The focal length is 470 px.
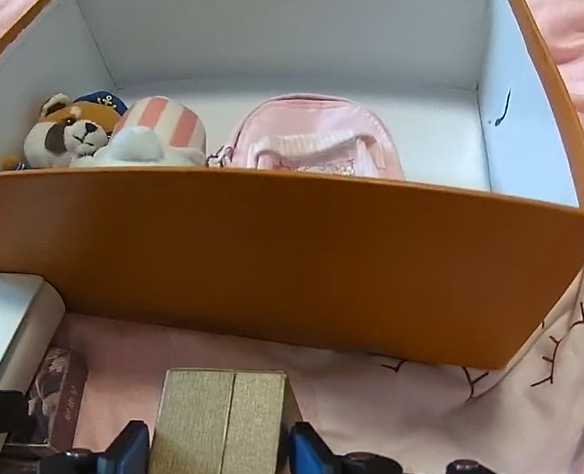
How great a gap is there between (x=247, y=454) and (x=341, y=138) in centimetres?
15.4

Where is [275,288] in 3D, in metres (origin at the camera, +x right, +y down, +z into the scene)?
(-0.006, 0.020, 0.189)

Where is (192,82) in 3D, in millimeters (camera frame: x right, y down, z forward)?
(-75, -126, 368)

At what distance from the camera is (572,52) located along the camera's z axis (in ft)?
1.099

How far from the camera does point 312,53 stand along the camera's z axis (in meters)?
0.335

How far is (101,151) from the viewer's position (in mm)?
232

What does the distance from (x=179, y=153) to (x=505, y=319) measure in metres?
0.168

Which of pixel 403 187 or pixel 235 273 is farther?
pixel 235 273

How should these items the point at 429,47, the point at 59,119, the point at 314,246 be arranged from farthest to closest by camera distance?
the point at 429,47
the point at 59,119
the point at 314,246

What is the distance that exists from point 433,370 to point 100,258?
0.161 m

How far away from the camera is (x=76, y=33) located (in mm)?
316

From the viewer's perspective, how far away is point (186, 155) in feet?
0.777

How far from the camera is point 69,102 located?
286mm

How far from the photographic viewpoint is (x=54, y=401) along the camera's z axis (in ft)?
0.653

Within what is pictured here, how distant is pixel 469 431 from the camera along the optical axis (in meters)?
0.206

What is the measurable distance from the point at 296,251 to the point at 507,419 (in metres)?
0.134

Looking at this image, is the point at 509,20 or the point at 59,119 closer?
the point at 509,20

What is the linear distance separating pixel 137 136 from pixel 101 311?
0.092 metres

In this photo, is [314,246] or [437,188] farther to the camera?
[314,246]

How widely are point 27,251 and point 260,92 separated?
0.213 m

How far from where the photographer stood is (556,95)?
17.1 centimetres

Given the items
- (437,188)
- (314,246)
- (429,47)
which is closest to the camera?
(437,188)

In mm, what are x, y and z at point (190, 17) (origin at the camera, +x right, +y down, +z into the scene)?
(-67, -163, 322)
